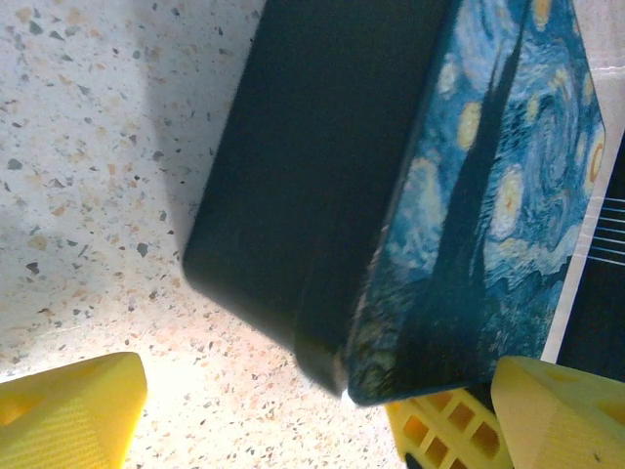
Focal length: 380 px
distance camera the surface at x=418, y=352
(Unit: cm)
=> 9.5 centimeters
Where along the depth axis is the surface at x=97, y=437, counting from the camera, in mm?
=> 75 millimeters
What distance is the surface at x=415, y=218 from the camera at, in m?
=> 0.083 meters
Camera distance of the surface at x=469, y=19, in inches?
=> 3.2 inches
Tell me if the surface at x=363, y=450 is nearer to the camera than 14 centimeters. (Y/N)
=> N
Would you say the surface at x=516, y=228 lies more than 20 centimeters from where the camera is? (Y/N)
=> N
